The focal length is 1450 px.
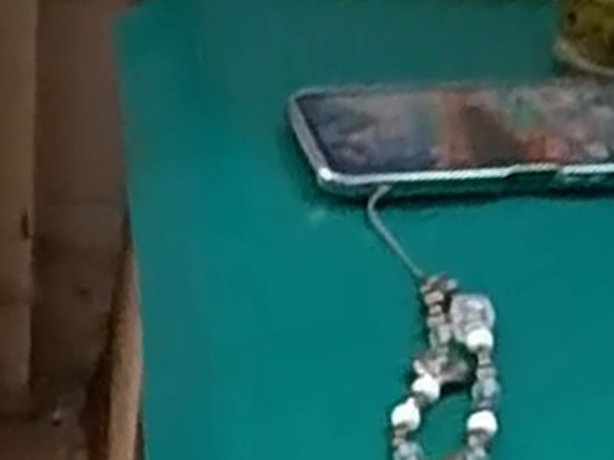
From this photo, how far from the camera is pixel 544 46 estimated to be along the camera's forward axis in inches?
31.47

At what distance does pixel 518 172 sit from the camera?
0.659m

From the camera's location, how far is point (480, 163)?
66.4 centimetres

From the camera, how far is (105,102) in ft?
4.258

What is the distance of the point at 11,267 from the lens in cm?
127.0

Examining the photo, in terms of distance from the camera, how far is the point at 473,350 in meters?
0.557

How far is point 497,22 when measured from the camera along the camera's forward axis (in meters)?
0.815

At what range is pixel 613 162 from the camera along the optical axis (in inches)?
26.48
